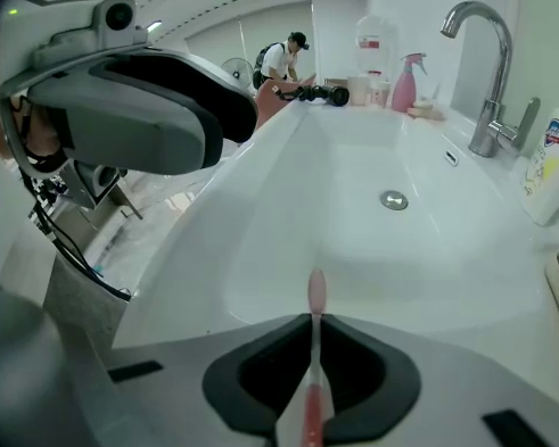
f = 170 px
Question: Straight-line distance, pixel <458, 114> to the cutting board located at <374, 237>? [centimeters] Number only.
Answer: cutting board not found

